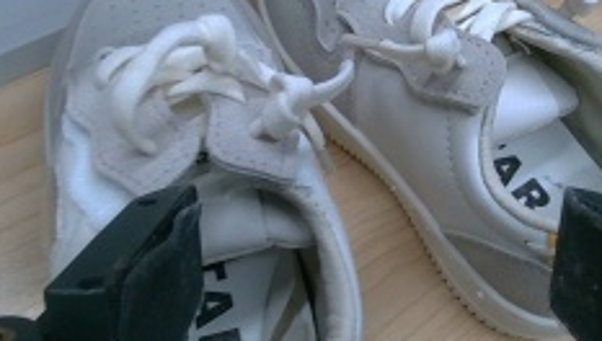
The distance from the camera to the point at (543, 112) is 16.3 cm.
The point at (538, 326) and the point at (288, 300) are 7.4 cm apart.
Between the point at (205, 102) and the point at (32, 238), the distance is 8.1 cm.
distance from the point at (580, 184) to the point at (156, 290) is roughly 14.3 cm
Along the optical axis, the point at (32, 238) is offset behind the point at (205, 102) by 4.3 cm.
The distance between the lens and the point at (156, 290) is 7.6 cm.
In camera coordinates, the point at (288, 300) has a depth of 14.3 cm.
